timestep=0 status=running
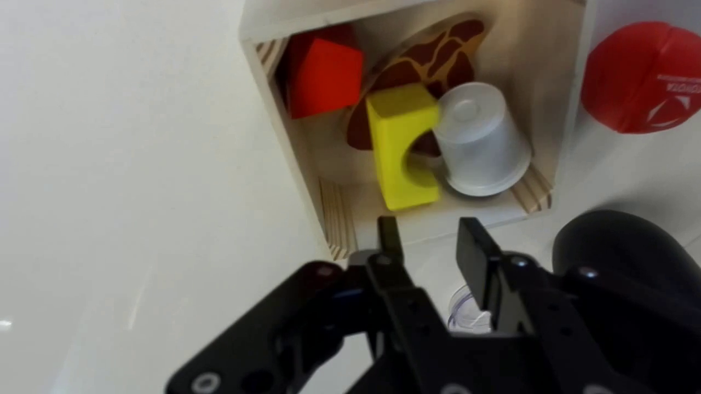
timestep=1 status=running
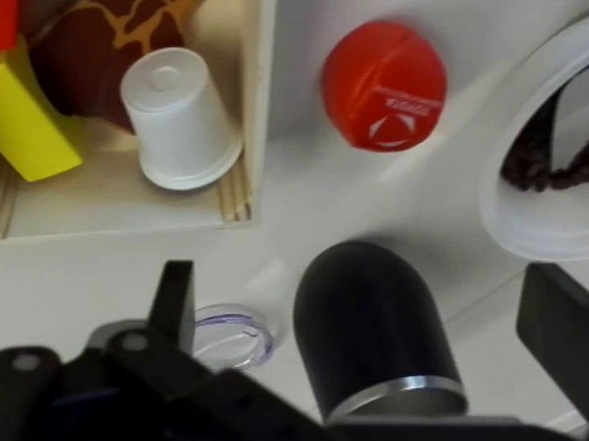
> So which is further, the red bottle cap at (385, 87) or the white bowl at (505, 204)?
Of the two, the red bottle cap at (385, 87) and the white bowl at (505, 204), the farther is the white bowl.
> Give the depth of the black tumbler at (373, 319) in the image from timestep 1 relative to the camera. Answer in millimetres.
The black tumbler at (373, 319) in the image from timestep 1 is at a depth of 344 mm.
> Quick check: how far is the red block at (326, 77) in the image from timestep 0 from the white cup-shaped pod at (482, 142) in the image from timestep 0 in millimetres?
The white cup-shaped pod at (482, 142) in the image from timestep 0 lies at a distance from the red block at (326, 77) in the image from timestep 0 of about 82 mm.
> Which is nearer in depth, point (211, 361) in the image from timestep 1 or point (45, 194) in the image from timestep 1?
Between point (211, 361) in the image from timestep 1 and point (45, 194) in the image from timestep 1, the one closer to the camera is point (45, 194) in the image from timestep 1.
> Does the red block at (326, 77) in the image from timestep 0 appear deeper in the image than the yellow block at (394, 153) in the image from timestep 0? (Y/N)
N.
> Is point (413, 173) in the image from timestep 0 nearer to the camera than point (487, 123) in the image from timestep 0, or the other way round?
Of point (413, 173) in the image from timestep 0 and point (487, 123) in the image from timestep 0, the one nearer the lens is point (487, 123) in the image from timestep 0.
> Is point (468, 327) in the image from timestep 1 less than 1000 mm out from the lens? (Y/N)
Y.
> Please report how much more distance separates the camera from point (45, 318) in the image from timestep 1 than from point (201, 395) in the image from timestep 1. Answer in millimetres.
Behind point (201, 395) in the image from timestep 1, at a greater camera distance, sits point (45, 318) in the image from timestep 1, by 293 mm.
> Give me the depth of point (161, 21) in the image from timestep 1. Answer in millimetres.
The z-distance from the camera to point (161, 21) in the image from timestep 1 is 250 mm.
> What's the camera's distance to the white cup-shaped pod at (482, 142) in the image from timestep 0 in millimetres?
The z-distance from the camera to the white cup-shaped pod at (482, 142) in the image from timestep 0 is 196 mm.
